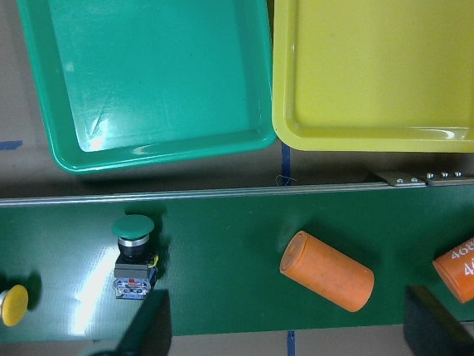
If I'm looking through this camera, how far away is the green button @ (132, 226)? Estimated at 0.372 m.
Can you estimate how long the green button @ (132, 226) is? About 0.038 m, I think.
